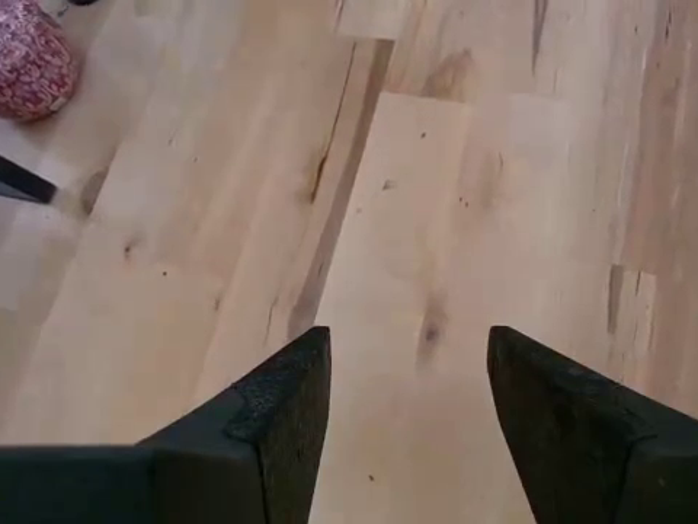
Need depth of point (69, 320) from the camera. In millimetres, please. approximately 230 mm
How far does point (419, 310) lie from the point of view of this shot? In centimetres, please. approximately 19.8 cm
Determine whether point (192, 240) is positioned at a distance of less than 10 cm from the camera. no
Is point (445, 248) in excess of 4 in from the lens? yes
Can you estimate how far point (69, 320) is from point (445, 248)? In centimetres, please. approximately 18.1 cm
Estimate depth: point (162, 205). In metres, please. approximately 0.239 m
